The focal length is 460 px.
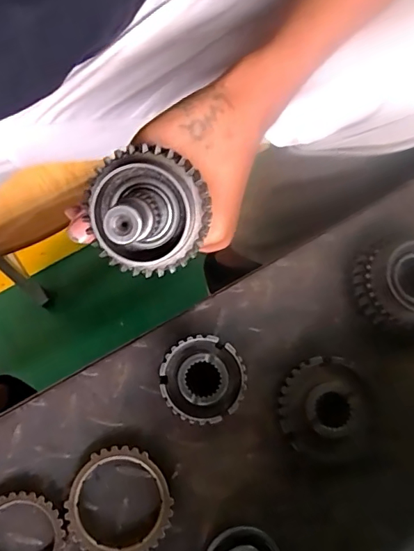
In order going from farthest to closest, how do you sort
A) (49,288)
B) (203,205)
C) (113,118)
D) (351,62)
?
(49,288) > (113,118) > (351,62) > (203,205)

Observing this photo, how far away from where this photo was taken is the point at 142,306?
1.02m

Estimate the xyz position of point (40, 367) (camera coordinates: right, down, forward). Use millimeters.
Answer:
(-351, 195, 959)

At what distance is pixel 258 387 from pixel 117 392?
9.8cm

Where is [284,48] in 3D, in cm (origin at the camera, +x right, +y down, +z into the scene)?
(4.7, -13.8, 29.0)

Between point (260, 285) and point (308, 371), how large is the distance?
0.07 meters

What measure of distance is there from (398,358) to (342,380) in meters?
0.05

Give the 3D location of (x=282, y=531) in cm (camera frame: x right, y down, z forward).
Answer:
(4.9, 16.6, 29.9)

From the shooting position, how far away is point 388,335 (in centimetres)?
33.0

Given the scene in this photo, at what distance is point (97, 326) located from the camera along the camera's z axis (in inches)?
39.79

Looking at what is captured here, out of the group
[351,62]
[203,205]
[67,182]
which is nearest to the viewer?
[203,205]

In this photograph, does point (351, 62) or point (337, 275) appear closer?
point (337, 275)

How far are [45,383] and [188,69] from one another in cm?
73.9

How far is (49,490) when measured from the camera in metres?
0.29

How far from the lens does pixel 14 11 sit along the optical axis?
304 mm

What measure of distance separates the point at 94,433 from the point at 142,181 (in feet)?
0.58

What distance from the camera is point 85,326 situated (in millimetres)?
1010

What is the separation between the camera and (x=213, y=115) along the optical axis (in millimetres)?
266

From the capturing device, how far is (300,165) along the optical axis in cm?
71.4

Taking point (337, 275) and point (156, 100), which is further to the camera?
point (156, 100)

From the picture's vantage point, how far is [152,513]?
11.70 inches

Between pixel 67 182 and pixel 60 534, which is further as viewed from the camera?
pixel 67 182

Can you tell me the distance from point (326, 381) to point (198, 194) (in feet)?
0.52
